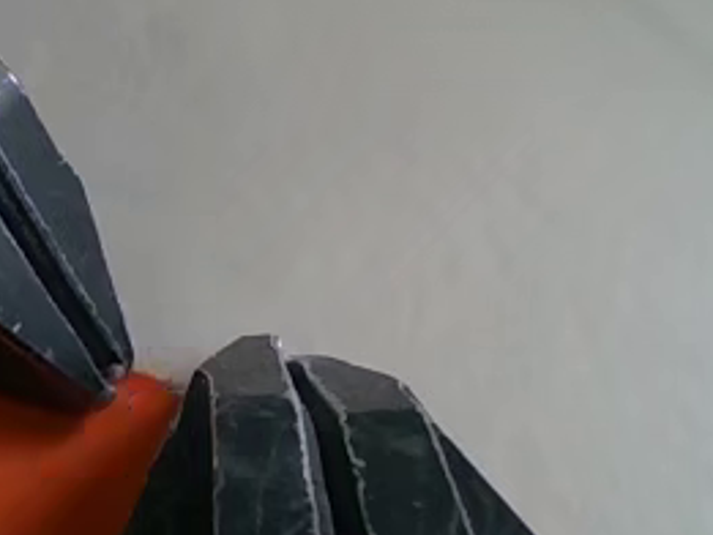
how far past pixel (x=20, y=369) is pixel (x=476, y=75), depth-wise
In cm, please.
~4.3 cm.

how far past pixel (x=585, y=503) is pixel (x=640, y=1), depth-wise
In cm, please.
~4.7 cm.

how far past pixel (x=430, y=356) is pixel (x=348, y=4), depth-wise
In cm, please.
~2.8 cm.

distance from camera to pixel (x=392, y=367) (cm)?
~11.0 cm.

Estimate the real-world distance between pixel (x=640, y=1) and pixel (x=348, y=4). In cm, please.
~4.1 cm.

